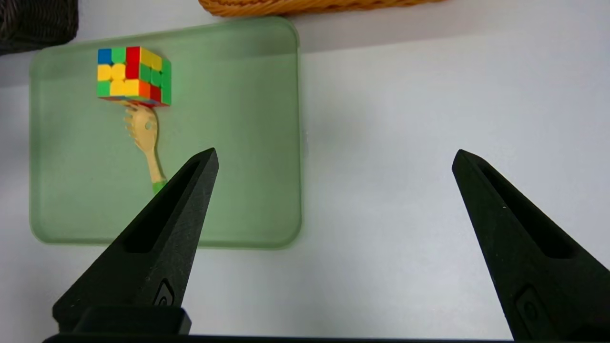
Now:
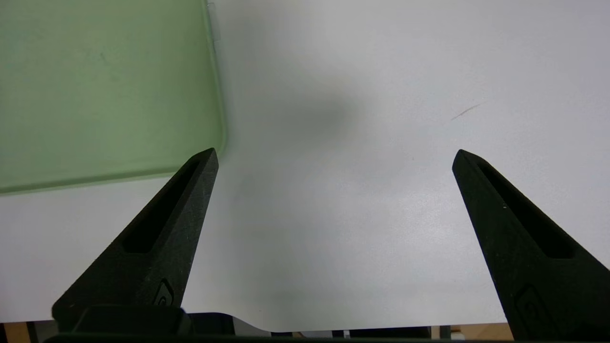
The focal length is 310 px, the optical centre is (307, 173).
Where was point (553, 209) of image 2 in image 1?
hidden
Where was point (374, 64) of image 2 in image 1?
[424, 185]
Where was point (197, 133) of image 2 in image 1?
[278, 219]
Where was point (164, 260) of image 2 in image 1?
on the gripper
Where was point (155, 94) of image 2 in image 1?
[250, 184]
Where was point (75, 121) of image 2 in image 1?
hidden
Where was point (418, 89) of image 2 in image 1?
[458, 208]
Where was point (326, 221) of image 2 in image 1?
[373, 304]
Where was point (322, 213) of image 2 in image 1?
[371, 297]
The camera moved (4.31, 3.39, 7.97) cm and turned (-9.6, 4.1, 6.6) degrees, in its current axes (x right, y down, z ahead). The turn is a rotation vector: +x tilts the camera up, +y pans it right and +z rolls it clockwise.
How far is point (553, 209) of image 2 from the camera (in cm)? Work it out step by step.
Same point in image 1: hidden, so can't triangulate
Depth by eye ≈ 25.3 cm
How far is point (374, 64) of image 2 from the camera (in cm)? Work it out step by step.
Same point in image 1: (424, 185)
Lens distortion: small
Without the rotation = (424, 185) rotated by (9.6, -4.1, -6.6) degrees = (398, 121)
Shift in y = 121 − 64 = 57 px
Pixels from centre = 121 − 173 = -52 px
Depth = (focal length × move down − pixels from centre × move ahead) ÷ shift = (310 × 3.39 − (-52) × 7.97) ÷ 57 = (1050.9 − (-414.44)) ÷ 57 = 1465.34 ÷ 57 = 25.7 cm
